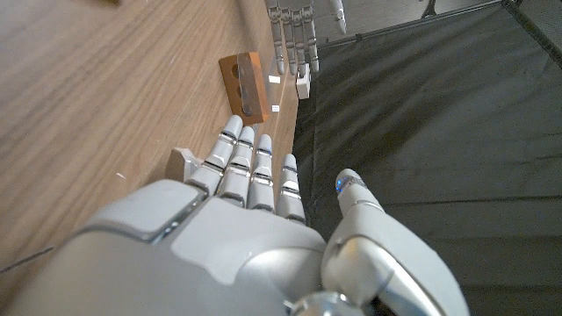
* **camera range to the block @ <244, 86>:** 30.9 cm
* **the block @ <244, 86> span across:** 6.3 cm
